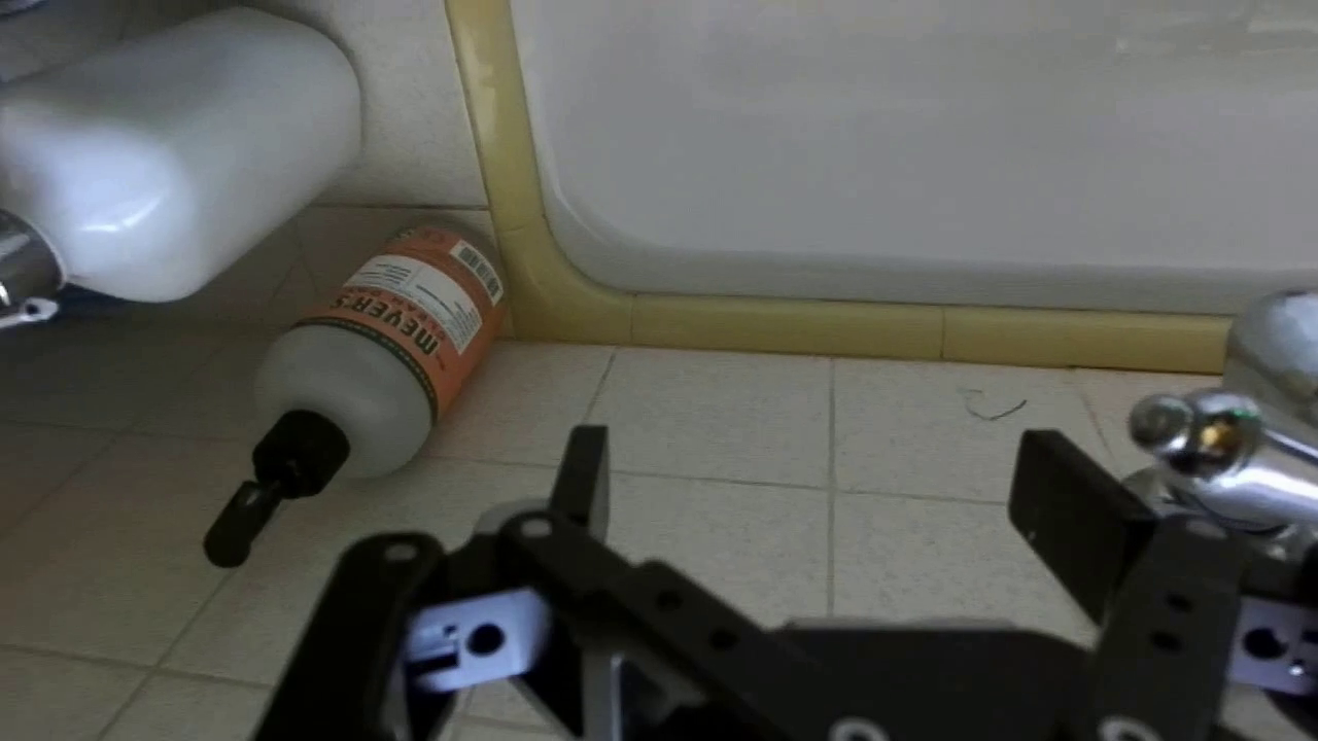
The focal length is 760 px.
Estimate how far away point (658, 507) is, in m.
0.294
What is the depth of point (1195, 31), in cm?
29.5
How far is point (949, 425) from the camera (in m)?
0.323
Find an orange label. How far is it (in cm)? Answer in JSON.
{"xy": [418, 302], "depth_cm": 30.7}
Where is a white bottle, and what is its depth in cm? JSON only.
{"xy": [180, 137], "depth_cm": 24.2}
